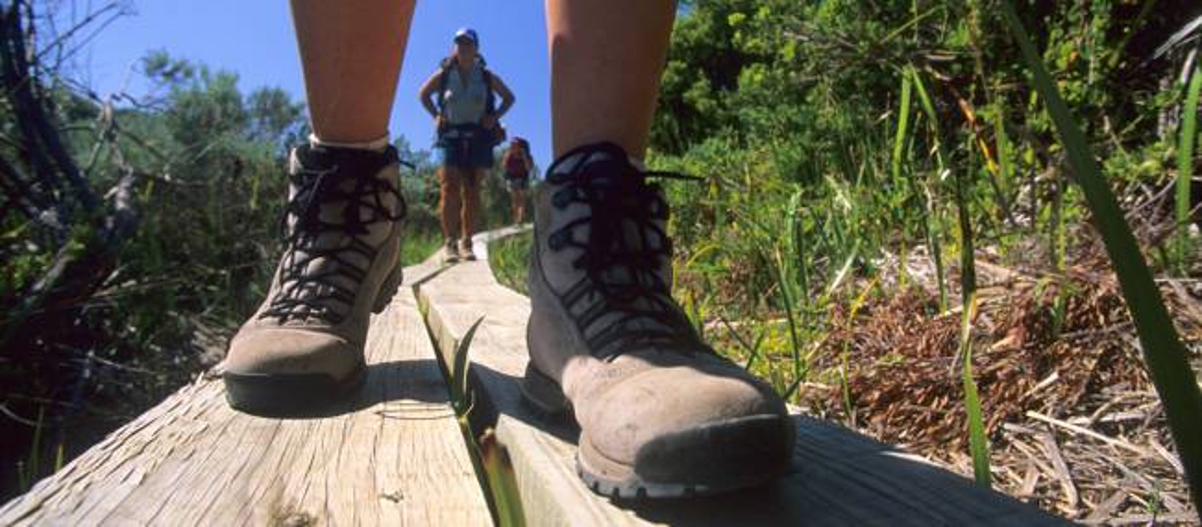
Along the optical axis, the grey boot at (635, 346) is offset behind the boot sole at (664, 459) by 0.112 m.
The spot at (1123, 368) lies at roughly 0.862 m from the camera.
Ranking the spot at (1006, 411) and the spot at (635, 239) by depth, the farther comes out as the spot at (1006, 411).
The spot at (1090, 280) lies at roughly 0.905 m from the camera.
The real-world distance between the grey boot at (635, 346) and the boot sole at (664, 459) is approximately 0.123 m.
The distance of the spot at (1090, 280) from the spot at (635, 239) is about 0.450 m.
